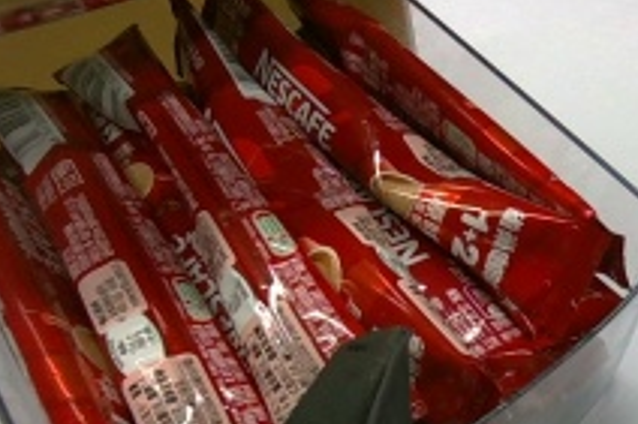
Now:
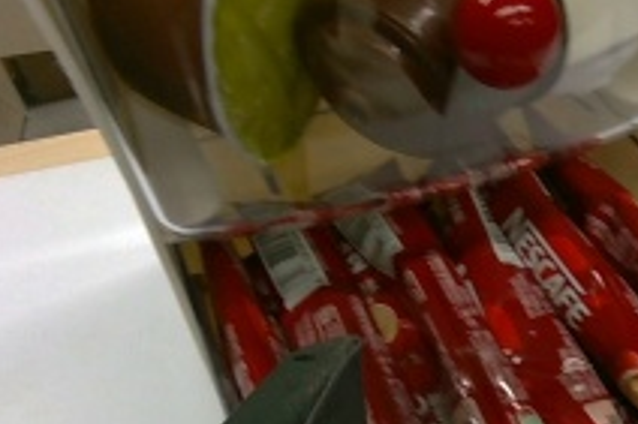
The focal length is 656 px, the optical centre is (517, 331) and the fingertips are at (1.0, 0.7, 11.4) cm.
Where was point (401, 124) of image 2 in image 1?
out of view
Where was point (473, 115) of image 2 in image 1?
out of view
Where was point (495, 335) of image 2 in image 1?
[238, 160]
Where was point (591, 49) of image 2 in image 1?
out of view
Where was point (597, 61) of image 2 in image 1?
out of view
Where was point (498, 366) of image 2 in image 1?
[233, 180]
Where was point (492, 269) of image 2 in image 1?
[237, 106]
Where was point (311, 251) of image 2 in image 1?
[46, 115]
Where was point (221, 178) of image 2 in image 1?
out of view
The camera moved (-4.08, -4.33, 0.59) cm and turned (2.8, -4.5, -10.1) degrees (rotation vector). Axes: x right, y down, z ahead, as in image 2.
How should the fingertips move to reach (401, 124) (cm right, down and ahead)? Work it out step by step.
Same point in image 1: out of view, so can't triangulate
Depth by eye ≈ 12.3 cm
Right of the camera = (x - centre x) · depth / focal length = (401 - 517) · 12.3 / 656 = -2.2 cm
Down from the camera = (y - centre y) · depth / focal length = (124 - 331) · 12.3 / 656 = -3.9 cm
From the fingertips = (right, down, depth) - fingertips = (-2.2, -3.9, 12.3) - (1.0, 0.7, 11.4) = (-3.2, -4.6, 0.9) cm
Between the fingers? no
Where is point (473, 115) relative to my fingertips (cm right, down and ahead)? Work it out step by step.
Same point in image 1: out of view, so can't triangulate
Depth by eye ≈ 12.4 cm
Right of the camera = (x - centre x) · depth / focal length = (473 - 517) · 12.4 / 656 = -0.8 cm
Down from the camera = (y - centre y) · depth / focal length = (115 - 331) · 12.4 / 656 = -4.1 cm
From the fingertips = (right, down, depth) - fingertips = (-0.8, -4.1, 12.4) - (1.0, 0.7, 11.4) = (-1.8, -4.8, 1.0) cm
Between the fingers? no
